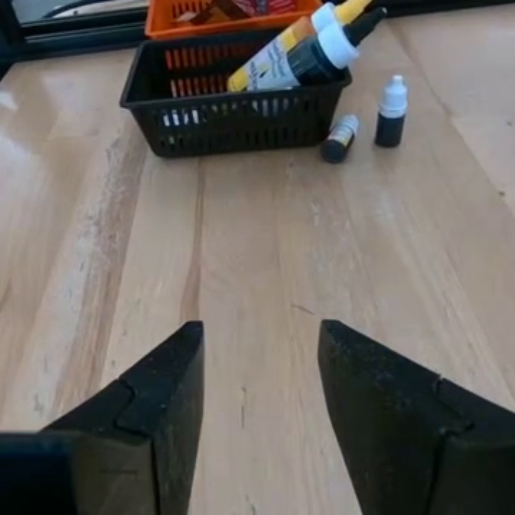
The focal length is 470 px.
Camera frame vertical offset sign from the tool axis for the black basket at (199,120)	Up.
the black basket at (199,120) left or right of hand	Left.
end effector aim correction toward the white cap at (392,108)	Right 11 cm; up 4 cm.
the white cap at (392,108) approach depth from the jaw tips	23 cm.
